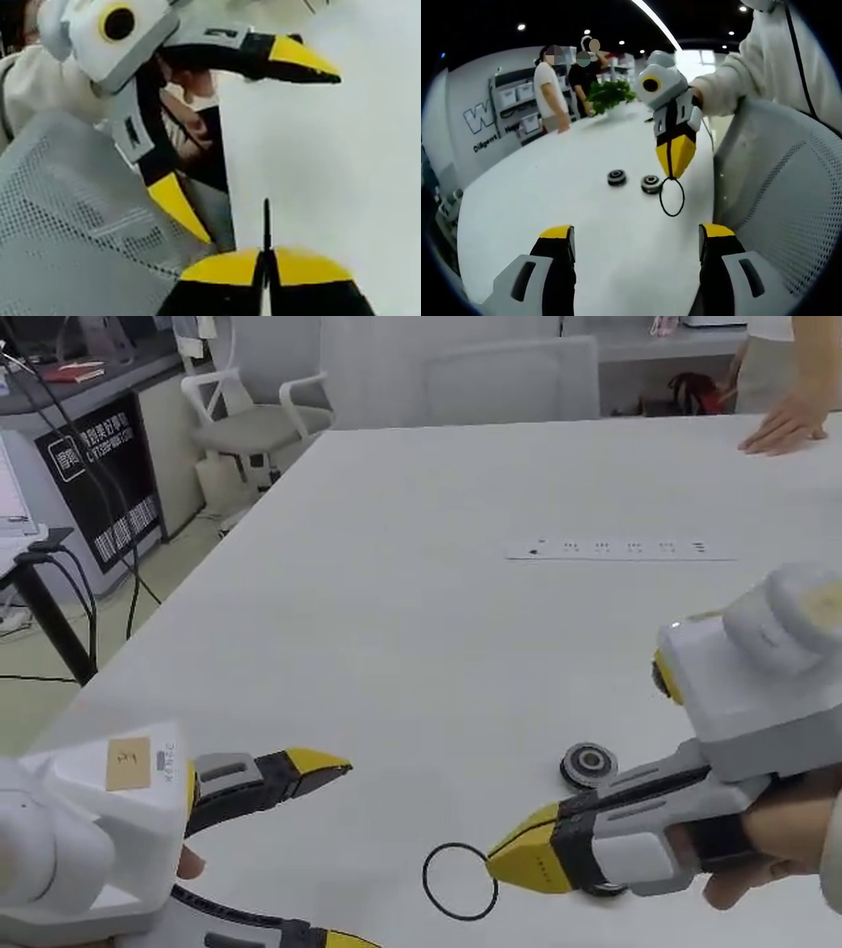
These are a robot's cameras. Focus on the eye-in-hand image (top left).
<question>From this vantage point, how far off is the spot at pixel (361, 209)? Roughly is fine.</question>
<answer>Maybe 0.21 m.</answer>
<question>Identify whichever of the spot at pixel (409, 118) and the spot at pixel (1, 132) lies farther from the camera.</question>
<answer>That would be the spot at pixel (1, 132).</answer>
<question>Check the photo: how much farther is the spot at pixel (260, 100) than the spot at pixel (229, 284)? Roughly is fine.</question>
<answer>0.31 m.</answer>
